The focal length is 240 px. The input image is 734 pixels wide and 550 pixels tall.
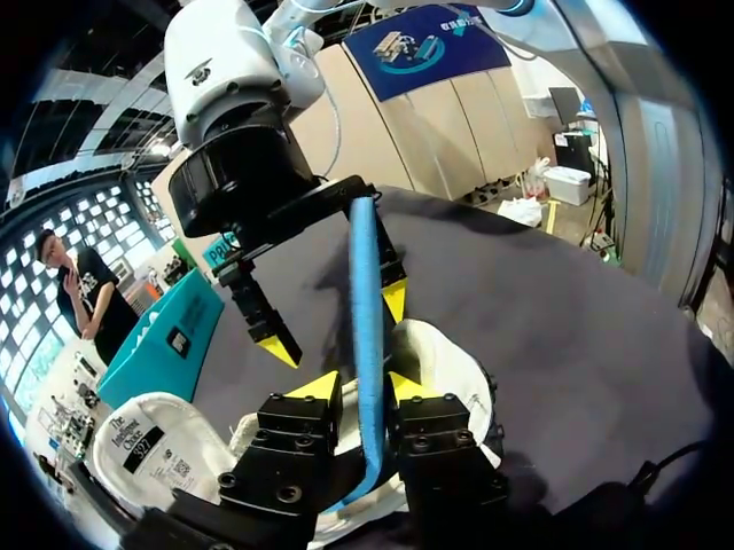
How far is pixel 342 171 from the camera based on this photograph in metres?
1.898

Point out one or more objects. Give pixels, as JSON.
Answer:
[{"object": "blue insole", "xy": [364, 275]}]

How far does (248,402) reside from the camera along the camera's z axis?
270 mm

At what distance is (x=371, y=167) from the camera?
6.281ft

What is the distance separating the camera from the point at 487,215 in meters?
0.378

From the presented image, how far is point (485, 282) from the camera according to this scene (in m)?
0.266

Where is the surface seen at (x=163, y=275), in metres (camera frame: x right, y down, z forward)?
(-5.302, -0.141, 4.756)

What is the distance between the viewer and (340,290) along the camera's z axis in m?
0.399

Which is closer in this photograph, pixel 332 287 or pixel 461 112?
pixel 332 287

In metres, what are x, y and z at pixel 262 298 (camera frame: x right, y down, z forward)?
(-0.080, 0.014, 0.177)

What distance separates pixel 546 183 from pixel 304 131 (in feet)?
7.120

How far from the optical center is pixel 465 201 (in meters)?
2.201

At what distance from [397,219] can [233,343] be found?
439 mm

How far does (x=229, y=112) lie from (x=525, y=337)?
0.979 ft

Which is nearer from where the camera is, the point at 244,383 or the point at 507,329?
the point at 507,329

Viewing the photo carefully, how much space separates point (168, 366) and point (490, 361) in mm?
486

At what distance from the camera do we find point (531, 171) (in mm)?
1668

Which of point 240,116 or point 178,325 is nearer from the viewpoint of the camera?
point 240,116
